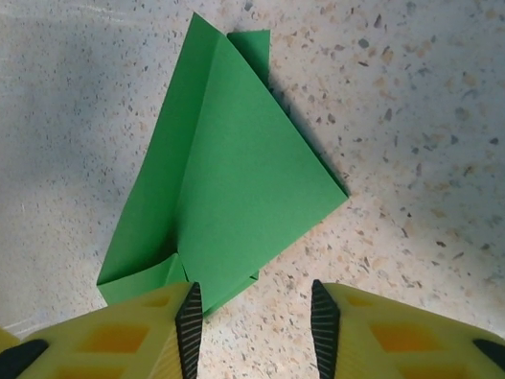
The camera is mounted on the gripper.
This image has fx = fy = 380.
Report the distance the paper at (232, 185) lies ahead of the fingertips along the gripper's heading.

6.3 cm.

How much do the fingers need to go left or right to get in line with the paper?

Left: 0.9 cm.

